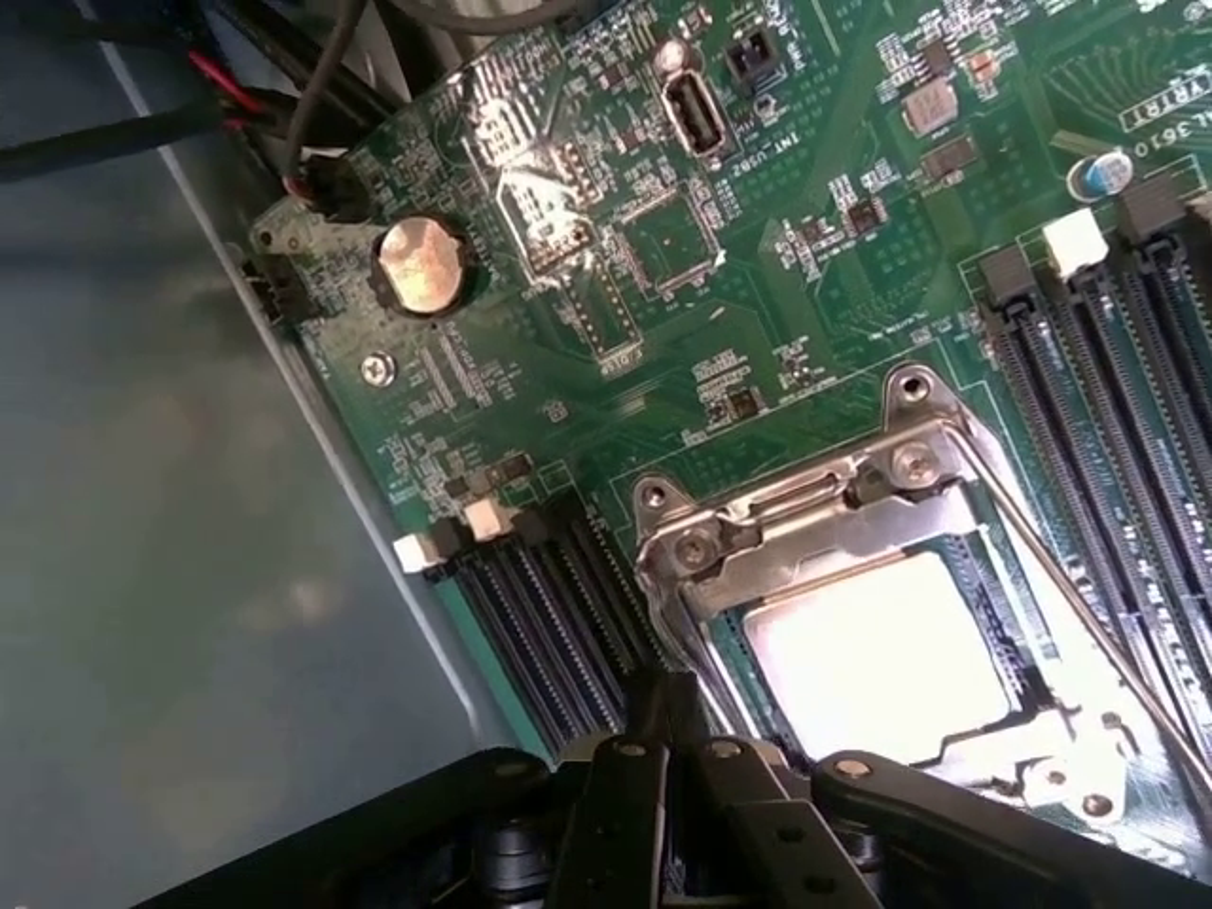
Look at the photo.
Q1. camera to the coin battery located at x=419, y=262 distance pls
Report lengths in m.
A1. 0.158

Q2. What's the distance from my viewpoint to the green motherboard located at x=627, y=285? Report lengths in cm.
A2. 15.1

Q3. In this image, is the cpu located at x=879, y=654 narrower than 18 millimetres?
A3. no

